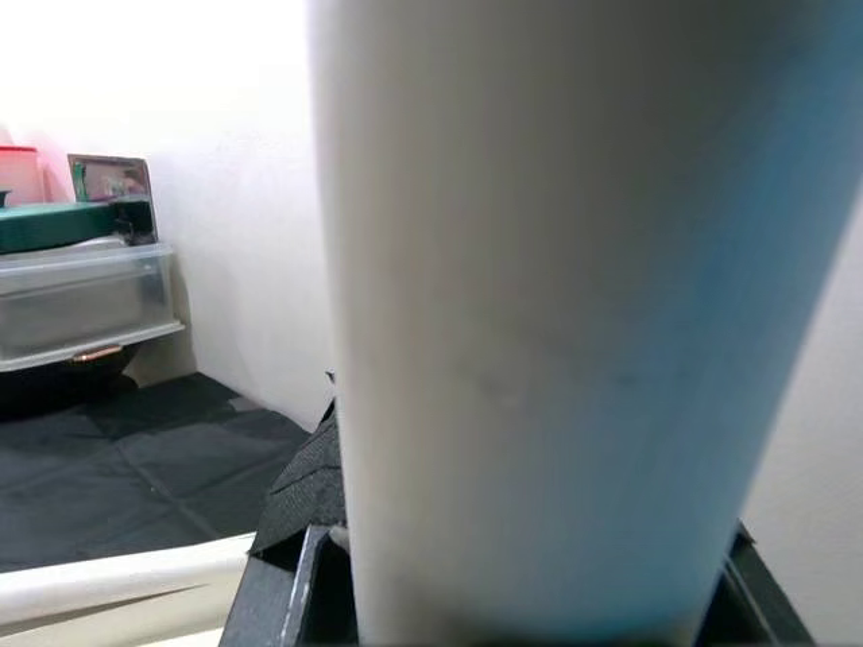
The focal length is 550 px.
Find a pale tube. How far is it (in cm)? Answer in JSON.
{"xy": [588, 198], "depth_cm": 4.0}
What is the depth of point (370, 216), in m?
0.046
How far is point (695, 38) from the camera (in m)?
0.036
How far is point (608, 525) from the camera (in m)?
0.051
